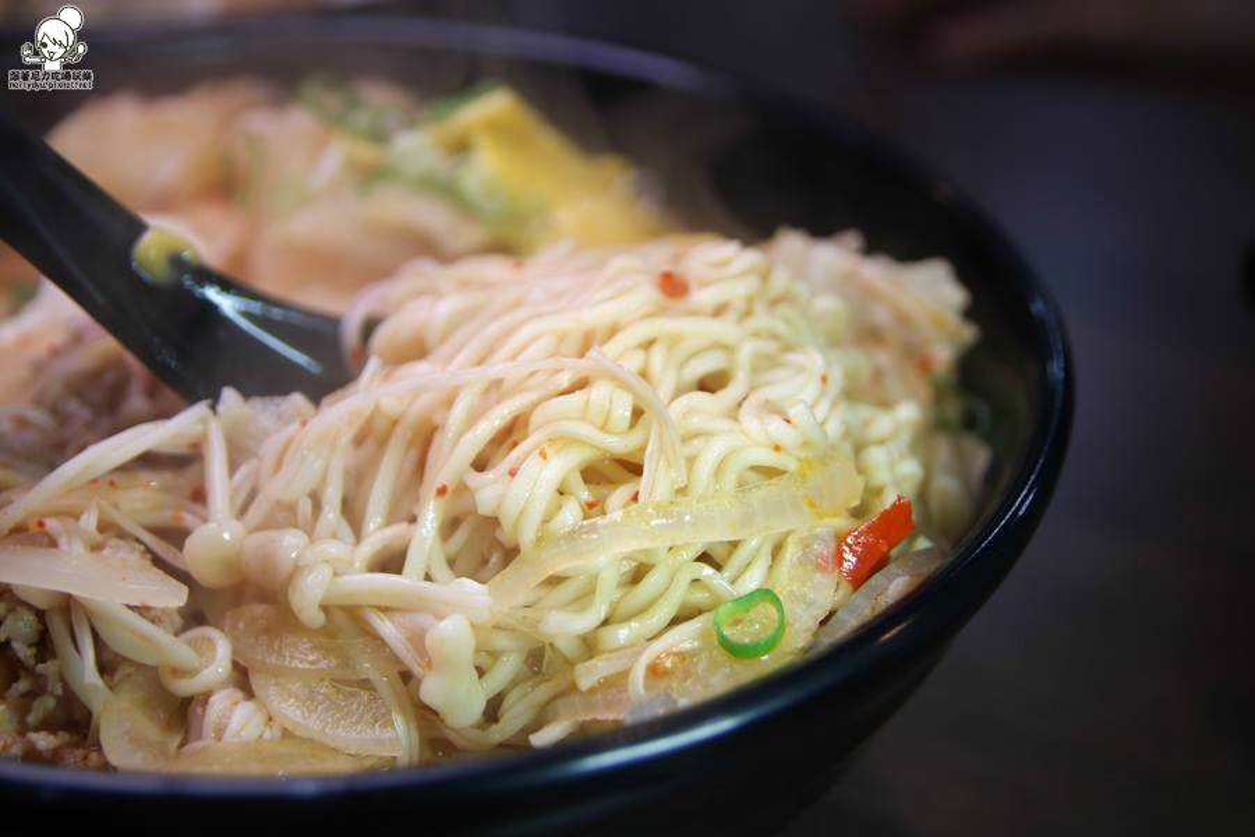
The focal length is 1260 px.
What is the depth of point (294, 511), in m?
0.19
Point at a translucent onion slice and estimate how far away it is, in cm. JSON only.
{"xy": [689, 522], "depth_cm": 17.9}
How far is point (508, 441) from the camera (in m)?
0.19
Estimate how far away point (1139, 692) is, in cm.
23.8
